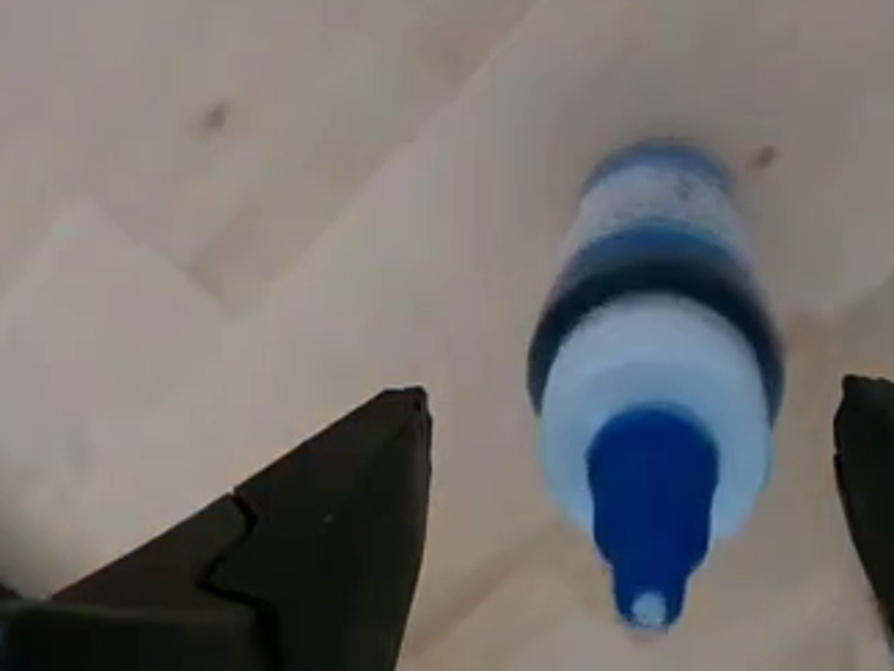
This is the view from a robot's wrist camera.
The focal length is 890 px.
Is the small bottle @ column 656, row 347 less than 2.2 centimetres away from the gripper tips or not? yes
